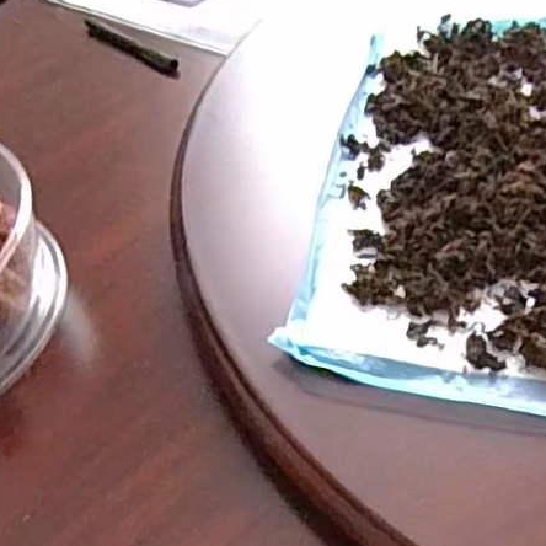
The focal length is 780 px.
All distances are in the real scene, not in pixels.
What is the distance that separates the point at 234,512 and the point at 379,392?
102 millimetres

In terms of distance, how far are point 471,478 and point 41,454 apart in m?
0.26

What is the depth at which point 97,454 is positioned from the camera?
46.7 centimetres

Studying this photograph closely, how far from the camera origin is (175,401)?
1.577 ft

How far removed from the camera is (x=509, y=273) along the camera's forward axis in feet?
1.52

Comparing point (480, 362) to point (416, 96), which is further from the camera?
point (416, 96)

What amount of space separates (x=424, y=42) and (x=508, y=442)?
0.38m

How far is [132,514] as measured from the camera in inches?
16.93

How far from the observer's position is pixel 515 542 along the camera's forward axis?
349 mm

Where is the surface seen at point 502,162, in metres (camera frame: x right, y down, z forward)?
(0.157, -0.075, 0.523)

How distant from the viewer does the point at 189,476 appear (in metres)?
0.44

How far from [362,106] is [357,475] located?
0.32m

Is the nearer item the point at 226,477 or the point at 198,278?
the point at 226,477

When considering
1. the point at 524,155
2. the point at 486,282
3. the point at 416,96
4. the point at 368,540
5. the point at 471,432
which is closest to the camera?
the point at 368,540

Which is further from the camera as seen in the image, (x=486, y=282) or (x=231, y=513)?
(x=486, y=282)

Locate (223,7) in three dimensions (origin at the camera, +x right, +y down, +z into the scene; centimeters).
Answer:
(-4.8, -26.6, 81.9)

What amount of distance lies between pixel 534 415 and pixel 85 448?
264 millimetres

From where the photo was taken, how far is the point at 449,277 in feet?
1.53

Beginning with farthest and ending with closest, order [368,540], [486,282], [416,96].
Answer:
[416,96]
[486,282]
[368,540]

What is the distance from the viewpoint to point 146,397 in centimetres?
48.8

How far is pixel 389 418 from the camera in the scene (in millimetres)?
406

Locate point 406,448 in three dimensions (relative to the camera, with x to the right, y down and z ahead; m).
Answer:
(0.069, 0.091, 0.391)

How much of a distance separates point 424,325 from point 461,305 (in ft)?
0.10
